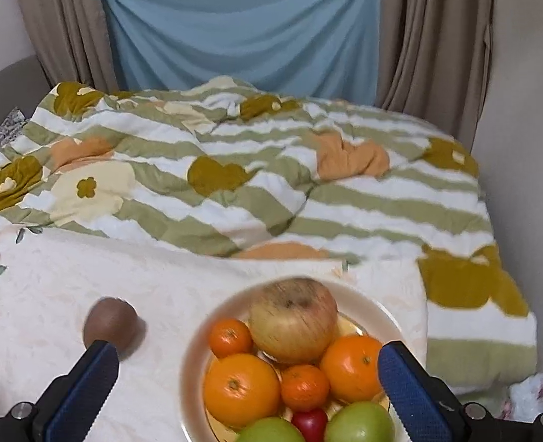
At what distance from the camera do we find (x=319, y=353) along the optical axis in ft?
0.714

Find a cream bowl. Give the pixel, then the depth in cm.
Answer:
[376,306], 25.6 cm

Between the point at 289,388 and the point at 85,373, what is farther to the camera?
the point at 289,388

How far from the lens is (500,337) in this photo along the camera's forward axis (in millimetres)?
343

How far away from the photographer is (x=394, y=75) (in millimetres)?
1108

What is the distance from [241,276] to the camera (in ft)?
1.078

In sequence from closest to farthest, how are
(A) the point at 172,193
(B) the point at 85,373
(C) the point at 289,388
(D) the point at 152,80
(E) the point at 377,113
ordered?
(B) the point at 85,373
(C) the point at 289,388
(A) the point at 172,193
(E) the point at 377,113
(D) the point at 152,80

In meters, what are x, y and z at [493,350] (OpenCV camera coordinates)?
(0.336, 0.176, 0.341)

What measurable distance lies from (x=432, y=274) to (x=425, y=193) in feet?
1.045

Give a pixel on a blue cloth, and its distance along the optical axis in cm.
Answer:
[246, 29], 122.0 cm

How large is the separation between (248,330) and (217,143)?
2.522 ft

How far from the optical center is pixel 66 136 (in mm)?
863

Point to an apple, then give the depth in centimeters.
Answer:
[292, 319], 21.2 centimeters

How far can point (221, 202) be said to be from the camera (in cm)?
62.2

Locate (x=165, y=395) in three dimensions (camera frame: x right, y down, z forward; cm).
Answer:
(-9.1, 15.0, 22.6)

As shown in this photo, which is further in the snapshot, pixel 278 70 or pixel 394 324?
pixel 278 70

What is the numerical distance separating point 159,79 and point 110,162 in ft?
2.933

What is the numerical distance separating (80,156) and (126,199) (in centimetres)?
30.0

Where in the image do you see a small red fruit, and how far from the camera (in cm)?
(310,425), 18.4 cm

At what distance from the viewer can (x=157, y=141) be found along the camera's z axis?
0.872m

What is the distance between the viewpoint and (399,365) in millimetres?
91
